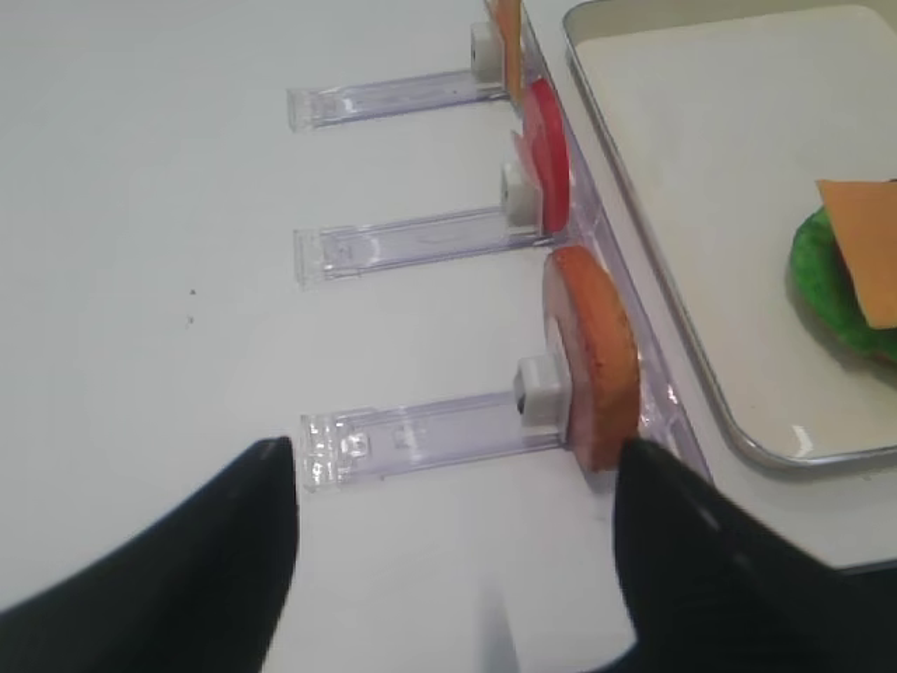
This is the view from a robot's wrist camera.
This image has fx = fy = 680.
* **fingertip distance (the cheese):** 30.6 cm
